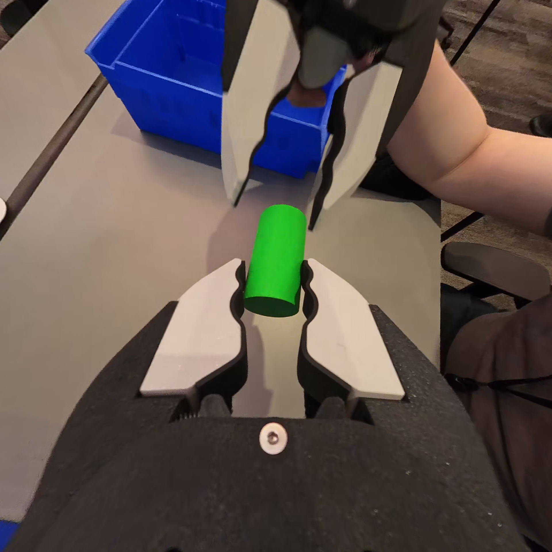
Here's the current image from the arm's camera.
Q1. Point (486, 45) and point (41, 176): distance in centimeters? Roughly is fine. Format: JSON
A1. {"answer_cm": 290}

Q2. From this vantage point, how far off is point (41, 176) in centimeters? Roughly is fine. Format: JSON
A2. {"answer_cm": 32}

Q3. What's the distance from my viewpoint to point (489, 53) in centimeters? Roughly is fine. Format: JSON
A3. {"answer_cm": 173}

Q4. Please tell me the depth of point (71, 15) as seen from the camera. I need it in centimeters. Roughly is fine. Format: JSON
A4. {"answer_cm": 42}

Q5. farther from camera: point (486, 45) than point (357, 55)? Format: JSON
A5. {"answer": true}

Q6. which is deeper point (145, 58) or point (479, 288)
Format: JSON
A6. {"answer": "point (479, 288)"}

